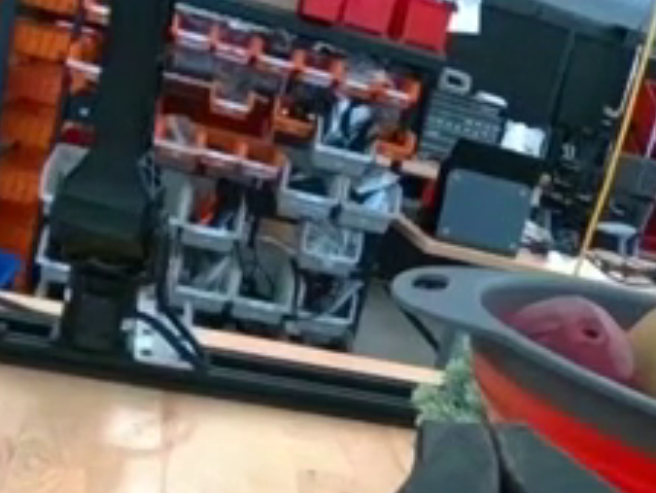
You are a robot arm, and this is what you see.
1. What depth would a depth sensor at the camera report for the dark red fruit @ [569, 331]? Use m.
0.29m
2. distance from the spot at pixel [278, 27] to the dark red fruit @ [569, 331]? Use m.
2.17m
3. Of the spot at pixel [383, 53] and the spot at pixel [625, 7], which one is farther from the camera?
The spot at pixel [625, 7]
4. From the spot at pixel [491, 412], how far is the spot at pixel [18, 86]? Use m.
2.76m
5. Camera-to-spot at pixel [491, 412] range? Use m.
0.30m
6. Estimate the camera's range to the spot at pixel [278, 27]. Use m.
2.37m
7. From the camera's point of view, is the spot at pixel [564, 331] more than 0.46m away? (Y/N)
N
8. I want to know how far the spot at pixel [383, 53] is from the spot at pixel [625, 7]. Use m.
3.58m
